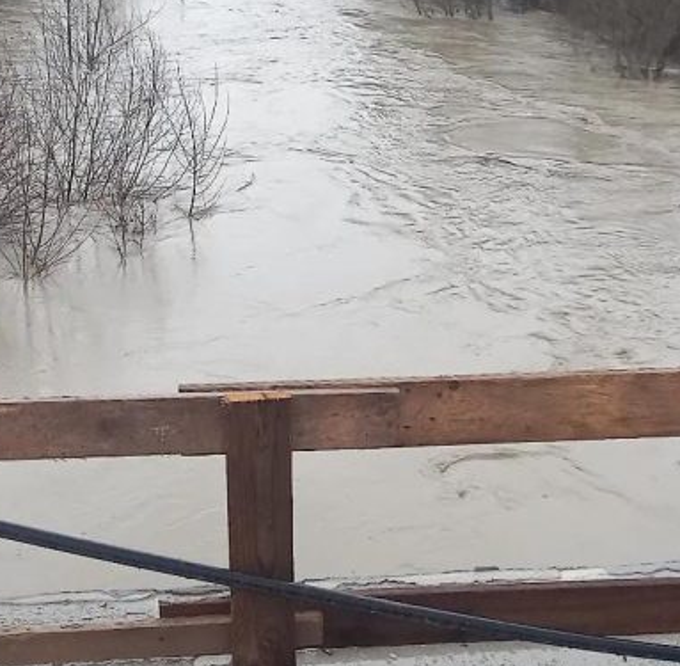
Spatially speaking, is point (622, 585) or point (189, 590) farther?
point (189, 590)

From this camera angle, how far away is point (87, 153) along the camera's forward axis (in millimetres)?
12046

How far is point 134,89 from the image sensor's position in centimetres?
1239

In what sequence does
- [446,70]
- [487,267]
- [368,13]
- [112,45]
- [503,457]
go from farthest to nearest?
[368,13]
[446,70]
[112,45]
[487,267]
[503,457]

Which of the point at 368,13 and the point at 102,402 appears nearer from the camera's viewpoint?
the point at 102,402

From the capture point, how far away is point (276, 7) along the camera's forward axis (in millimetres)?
23809

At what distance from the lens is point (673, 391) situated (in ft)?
8.38

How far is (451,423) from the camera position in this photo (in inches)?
97.4

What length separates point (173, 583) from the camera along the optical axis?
5.68 meters

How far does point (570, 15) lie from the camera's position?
22780 millimetres

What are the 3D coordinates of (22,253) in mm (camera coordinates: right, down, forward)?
(-2525, -636, 10044)

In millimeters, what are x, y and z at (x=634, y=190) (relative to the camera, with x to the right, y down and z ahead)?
(3103, -1497, 13293)

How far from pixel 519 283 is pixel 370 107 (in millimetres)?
6795

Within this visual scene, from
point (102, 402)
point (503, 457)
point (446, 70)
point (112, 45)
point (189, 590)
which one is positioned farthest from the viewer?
point (446, 70)

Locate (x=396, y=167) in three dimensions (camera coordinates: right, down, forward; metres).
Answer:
(0.62, -1.80, 13.71)

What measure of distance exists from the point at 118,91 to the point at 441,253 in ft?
17.0

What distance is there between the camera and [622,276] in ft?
34.6

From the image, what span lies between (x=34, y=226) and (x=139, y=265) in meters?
1.02

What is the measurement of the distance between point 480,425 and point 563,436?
7.4 inches

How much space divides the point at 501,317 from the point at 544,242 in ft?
7.02

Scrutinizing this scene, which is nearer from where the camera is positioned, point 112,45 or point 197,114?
point 112,45

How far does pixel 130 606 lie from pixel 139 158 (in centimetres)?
886

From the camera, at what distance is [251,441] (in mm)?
2348
